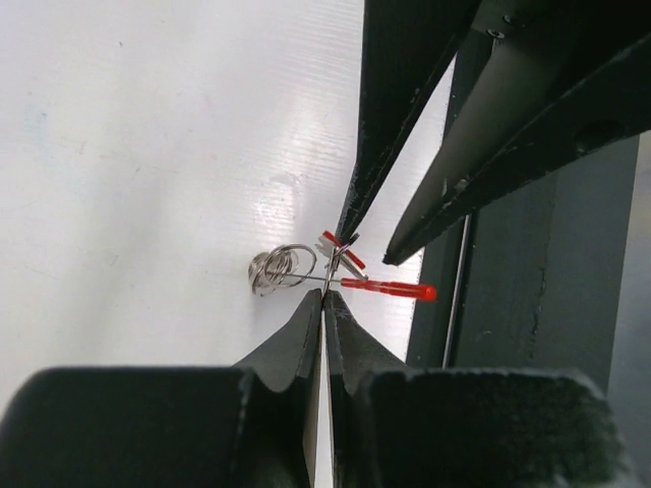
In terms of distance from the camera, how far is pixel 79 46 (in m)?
0.297

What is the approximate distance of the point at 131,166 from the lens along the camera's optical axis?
295 millimetres

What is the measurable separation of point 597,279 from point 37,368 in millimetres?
431

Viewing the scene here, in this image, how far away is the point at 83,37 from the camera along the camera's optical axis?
11.70 inches

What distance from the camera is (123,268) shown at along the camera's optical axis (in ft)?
0.950

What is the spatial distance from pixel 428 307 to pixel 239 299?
0.146 m

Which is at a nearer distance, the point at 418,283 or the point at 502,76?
the point at 502,76

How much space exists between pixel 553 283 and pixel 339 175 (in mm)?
192

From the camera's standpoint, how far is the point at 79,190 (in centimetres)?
29.0

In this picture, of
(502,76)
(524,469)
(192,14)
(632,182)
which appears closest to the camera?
(524,469)

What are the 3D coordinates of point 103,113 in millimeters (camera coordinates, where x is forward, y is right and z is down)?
(295, -167, -102)

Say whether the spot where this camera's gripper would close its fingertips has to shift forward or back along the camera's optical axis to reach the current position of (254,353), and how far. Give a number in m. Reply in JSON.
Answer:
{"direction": "back", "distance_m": 0.062}

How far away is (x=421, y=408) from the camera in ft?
0.103

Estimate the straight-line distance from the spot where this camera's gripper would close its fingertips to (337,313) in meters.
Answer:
0.035

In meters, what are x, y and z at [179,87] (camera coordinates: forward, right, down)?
(0.302, -0.113, -0.124)

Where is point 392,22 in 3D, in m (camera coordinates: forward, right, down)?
(0.076, 0.012, -0.043)

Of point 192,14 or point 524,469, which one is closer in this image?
point 524,469

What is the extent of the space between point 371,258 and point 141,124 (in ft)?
0.659

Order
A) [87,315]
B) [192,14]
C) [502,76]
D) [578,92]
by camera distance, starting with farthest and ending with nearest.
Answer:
[192,14] > [87,315] > [502,76] > [578,92]

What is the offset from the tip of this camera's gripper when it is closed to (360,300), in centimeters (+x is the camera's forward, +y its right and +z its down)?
(15.5, 2.7, 2.1)

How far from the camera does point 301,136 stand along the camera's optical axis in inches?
12.14

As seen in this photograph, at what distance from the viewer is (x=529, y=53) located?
0.080 m

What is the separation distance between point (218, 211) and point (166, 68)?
11.7cm

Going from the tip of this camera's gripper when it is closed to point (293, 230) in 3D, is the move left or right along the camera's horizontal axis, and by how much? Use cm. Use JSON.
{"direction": "left", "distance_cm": 2.4}

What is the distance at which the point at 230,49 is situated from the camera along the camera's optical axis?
307mm

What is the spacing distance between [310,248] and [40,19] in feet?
0.867
